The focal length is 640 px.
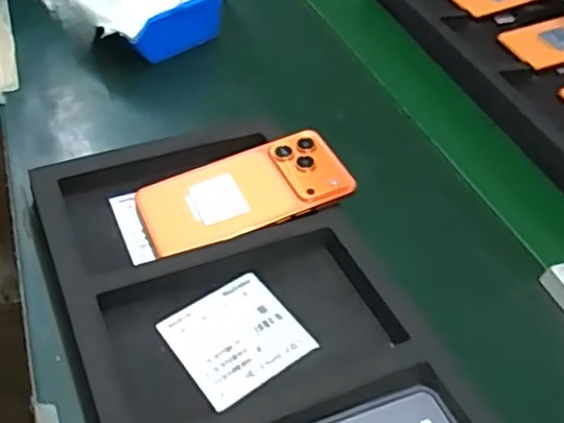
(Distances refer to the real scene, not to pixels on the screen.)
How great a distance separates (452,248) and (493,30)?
38.9 centimetres

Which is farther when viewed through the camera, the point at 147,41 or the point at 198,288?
the point at 147,41

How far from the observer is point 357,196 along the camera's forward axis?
55.9 cm

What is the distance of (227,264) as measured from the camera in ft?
1.561

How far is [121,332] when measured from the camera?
17.15 inches

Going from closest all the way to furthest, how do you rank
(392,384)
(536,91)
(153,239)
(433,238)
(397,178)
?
(392,384)
(153,239)
(433,238)
(397,178)
(536,91)

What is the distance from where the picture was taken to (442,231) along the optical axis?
1.848 ft

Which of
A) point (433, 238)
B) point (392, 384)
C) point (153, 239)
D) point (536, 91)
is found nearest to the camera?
point (392, 384)

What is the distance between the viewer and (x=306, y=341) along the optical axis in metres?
0.455

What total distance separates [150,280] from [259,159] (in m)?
0.145

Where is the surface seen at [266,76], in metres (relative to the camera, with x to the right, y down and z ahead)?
(-0.018, -0.146, 0.688)

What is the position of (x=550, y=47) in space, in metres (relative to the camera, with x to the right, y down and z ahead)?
(0.308, -0.194, 0.780)

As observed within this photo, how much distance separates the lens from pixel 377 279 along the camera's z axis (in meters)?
0.478

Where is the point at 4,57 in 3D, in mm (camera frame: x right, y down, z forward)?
(-297, -163, 643)

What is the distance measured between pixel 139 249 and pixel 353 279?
15.9 centimetres

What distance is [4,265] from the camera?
115.7 centimetres

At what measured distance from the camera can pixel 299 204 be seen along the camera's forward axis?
0.506 metres

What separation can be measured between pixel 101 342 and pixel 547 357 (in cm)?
30.0

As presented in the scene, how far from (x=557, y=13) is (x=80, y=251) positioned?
0.661m

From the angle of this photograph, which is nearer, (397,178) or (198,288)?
(198,288)

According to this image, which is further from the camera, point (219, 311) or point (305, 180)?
point (305, 180)

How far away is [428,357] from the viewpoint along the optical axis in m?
0.439

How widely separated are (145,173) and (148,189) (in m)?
0.023
